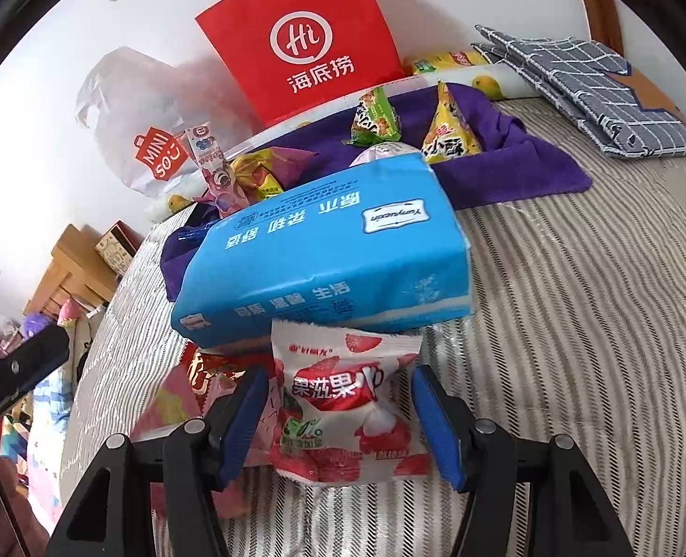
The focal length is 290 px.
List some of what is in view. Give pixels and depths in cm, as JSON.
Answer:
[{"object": "red packet", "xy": [208, 369], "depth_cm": 14.3}, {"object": "striped bed", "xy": [578, 345], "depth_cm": 10.1}, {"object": "purple towel", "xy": [499, 168], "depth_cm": 16.0}, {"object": "blue tissue pack", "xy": [325, 248], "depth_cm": 12.0}]

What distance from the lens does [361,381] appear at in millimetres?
102

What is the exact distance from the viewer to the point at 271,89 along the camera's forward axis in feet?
1.144

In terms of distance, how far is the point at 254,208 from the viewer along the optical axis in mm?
170

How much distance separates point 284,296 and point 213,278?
0.048 metres

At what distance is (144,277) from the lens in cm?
34.3

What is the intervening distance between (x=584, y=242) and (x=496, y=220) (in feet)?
0.209

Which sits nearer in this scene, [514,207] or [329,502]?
[329,502]

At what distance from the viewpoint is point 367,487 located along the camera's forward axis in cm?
10.2

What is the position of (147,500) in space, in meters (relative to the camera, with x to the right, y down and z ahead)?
(-0.056, 0.062, 0.048)

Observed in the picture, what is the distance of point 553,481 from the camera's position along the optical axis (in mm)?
44

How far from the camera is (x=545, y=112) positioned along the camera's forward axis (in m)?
0.245

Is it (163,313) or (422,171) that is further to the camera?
(163,313)

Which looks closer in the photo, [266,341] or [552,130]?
[266,341]

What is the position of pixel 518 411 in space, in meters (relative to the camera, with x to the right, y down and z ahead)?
(0.076, 0.056, 0.097)

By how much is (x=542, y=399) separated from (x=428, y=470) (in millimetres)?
59

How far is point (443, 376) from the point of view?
4.83 inches

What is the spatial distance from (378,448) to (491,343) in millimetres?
73
